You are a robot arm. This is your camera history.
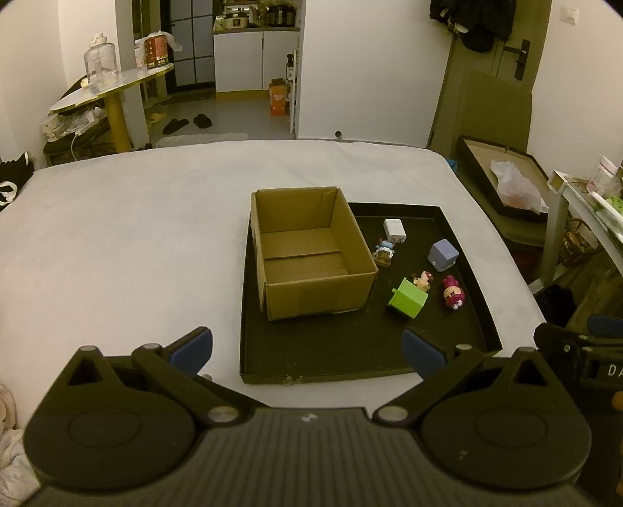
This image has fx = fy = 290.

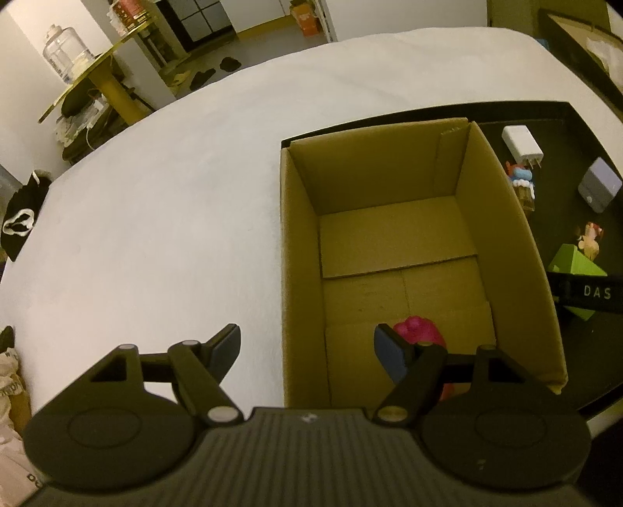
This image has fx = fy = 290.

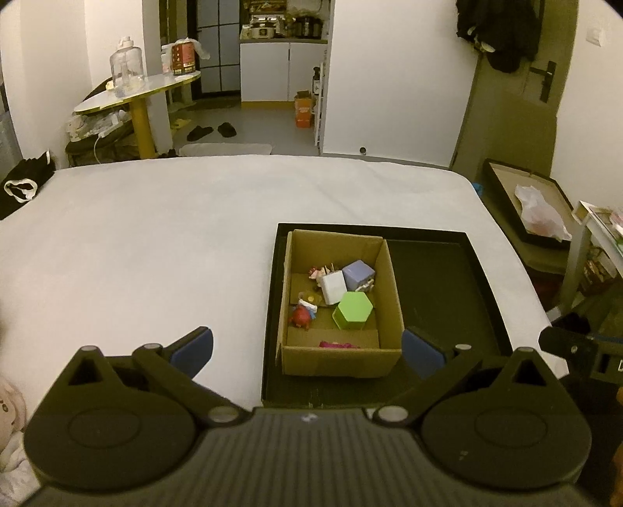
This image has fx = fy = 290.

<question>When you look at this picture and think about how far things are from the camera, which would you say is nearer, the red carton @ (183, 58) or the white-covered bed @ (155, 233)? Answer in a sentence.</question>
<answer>The white-covered bed sits closer.</answer>
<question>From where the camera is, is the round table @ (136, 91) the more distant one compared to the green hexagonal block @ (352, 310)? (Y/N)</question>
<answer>Y.</answer>
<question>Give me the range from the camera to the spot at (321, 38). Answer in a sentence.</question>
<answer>I'd say 2164 millimetres.</answer>
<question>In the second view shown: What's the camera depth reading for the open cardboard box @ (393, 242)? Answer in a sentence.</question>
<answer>It's about 242 millimetres away.</answer>
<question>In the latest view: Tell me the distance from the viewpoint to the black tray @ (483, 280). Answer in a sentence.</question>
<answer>Its depth is about 484 millimetres.</answer>
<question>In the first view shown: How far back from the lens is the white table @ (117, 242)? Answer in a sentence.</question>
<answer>It's 508 millimetres away.</answer>
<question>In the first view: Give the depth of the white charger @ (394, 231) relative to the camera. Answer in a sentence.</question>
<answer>I'd estimate 533 millimetres.</answer>
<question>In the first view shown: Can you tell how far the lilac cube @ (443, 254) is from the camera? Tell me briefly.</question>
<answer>Around 474 millimetres.</answer>
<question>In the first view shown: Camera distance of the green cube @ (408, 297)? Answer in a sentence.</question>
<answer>I'd estimate 404 millimetres.</answer>
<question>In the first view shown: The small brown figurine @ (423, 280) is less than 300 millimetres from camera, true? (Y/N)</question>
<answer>N.</answer>
